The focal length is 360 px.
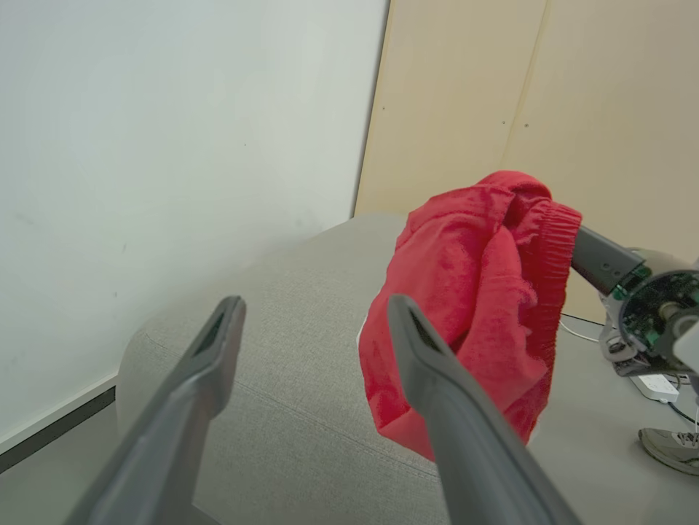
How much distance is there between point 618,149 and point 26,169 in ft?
5.53

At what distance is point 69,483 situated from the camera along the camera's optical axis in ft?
1.77

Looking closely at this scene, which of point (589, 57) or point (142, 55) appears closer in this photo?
point (142, 55)

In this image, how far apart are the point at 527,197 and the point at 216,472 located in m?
0.46

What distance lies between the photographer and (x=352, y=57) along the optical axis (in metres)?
1.36

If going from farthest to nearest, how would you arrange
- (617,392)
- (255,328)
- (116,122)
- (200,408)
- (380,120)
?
(380,120), (617,392), (116,122), (255,328), (200,408)

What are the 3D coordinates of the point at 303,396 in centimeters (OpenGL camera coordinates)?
(-5.4, -16.0, -41.2)

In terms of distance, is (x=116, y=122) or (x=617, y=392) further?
(x=617, y=392)

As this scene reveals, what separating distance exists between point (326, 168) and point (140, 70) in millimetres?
856

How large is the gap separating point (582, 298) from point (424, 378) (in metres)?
1.69

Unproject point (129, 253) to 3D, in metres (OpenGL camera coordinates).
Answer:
(-0.455, 0.020, -0.687)

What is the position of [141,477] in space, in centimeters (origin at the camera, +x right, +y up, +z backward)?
(-3.4, -3.6, -5.2)

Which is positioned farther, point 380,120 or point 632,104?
point 380,120

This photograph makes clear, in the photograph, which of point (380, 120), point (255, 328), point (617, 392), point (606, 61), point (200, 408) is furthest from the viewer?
point (380, 120)

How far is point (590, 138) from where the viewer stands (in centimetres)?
135.7

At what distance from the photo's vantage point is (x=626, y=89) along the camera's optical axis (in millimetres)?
1286

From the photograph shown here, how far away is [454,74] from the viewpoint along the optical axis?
1.45 meters

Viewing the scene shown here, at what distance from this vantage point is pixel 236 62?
0.83m

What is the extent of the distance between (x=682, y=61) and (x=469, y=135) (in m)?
0.67

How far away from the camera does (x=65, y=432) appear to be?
62.4 centimetres

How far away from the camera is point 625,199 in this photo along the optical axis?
4.485 ft

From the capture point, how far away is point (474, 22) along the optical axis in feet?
4.51

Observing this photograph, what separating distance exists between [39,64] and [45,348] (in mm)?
466
